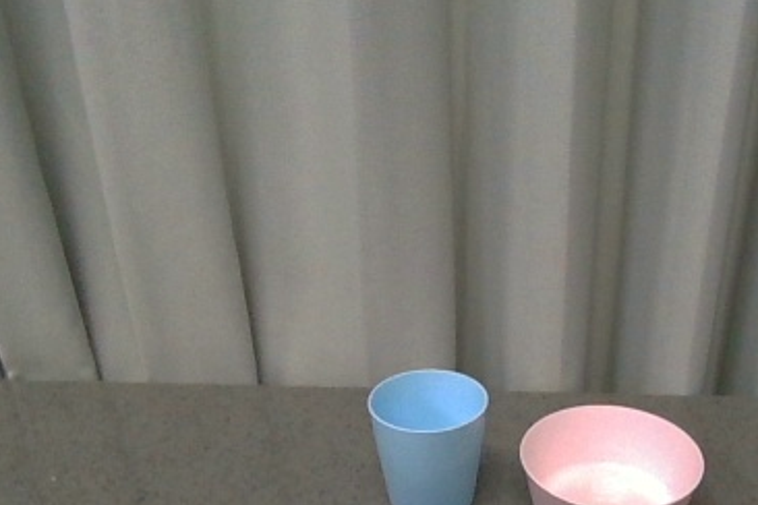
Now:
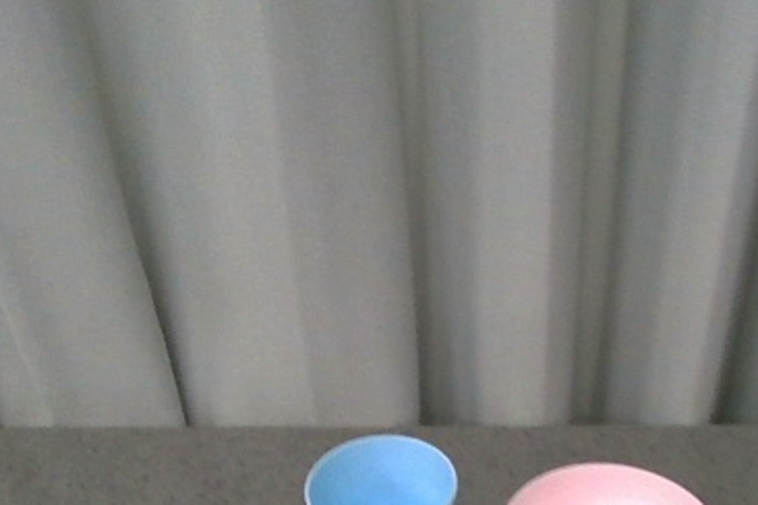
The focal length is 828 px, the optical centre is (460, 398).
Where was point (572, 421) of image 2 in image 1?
[585, 390]
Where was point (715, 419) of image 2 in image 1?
[708, 393]
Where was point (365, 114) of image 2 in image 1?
[422, 121]
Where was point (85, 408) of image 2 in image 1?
[177, 364]
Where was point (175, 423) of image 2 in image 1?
[250, 382]
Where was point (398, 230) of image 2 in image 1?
[444, 216]
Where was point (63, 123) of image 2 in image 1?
[188, 121]
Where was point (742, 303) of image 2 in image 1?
[728, 291]
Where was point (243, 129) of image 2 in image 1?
[326, 130]
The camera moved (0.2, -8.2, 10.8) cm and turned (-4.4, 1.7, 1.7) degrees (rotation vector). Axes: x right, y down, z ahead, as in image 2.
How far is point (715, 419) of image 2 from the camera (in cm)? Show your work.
In image 1: (708, 393)
Lens distortion: small
With the camera's turn undone = (708, 393) rotated by (4.4, -1.7, -1.7) degrees = (681, 323)
Shift in y = 323 - 419 = -96 px
Pixels from centre = 323 - 398 = -75 px
Depth = (focal length × move down - pixels from centre × move ahead) / shift = (828 × (-8.2) - (-75) × 10.8) / (-96) = (-6789.6 - (-810)) / (-96) = -5979.6 / (-96) = 62.3 cm
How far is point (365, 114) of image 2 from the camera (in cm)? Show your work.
In image 1: (422, 121)
Lens distortion: small
With the camera's turn undone = (422, 121) rotated by (4.4, -1.7, -1.7) degrees = (386, 49)
Shift in y = 49 - 114 = -65 px
Pixels from centre = 49 - 398 = -349 px
Depth = (focal length × move down - pixels from centre × move ahead) / shift = (828 × (-8.2) - (-349) × 10.8) / (-65) = (-6789.6 - (-3769.2)) / (-65) = -3020.4 / (-65) = 46.5 cm
